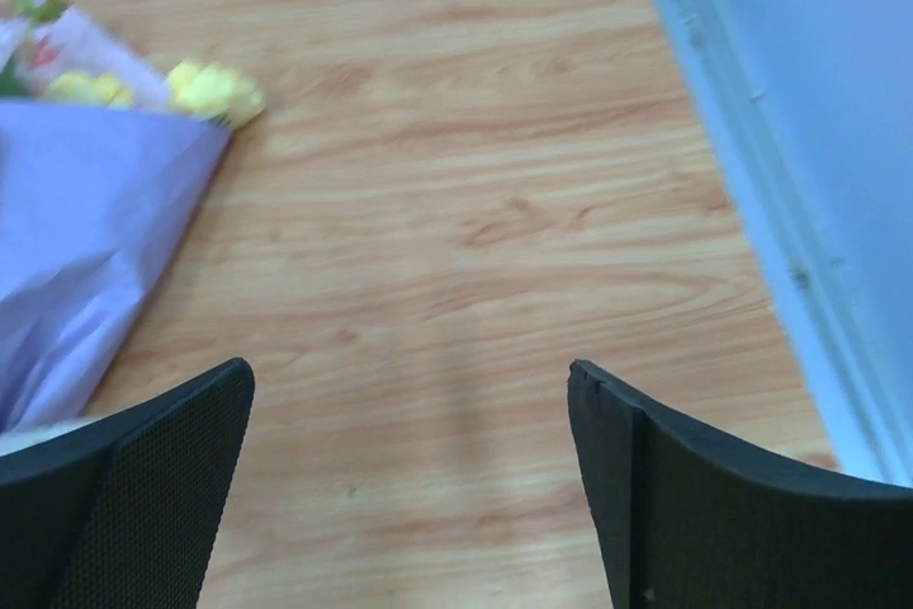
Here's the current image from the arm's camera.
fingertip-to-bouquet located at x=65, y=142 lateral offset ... 18.5 cm to the left
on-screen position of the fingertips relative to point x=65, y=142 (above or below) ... below
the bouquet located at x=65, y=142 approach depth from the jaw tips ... 16.2 cm
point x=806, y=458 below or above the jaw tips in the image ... below
